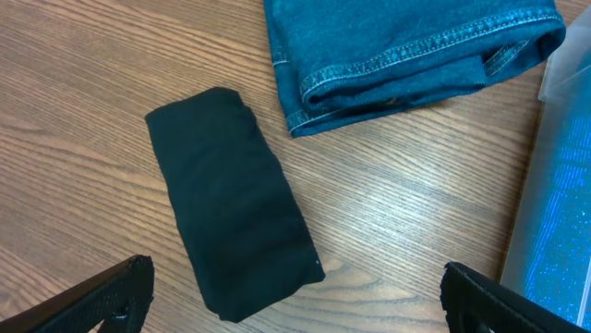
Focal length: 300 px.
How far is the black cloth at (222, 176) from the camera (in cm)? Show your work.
Physical size ≈ 18.5 cm
Edge pixels: (192, 97), (270, 304)
Apparent size = √((270 - 192)² + (304 - 97)²) = 221 px
Distance = focal length × physical size / apparent size = 300 × 18.5 / 221 = 25.1 cm
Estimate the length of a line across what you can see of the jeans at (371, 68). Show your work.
Physical size ≈ 22.0 cm
Edge pixels: (274, 68), (528, 68)
Apparent size = 528 - 274 = 254 px
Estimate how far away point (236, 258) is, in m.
0.233
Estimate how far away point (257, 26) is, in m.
0.309
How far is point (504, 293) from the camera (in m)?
0.070
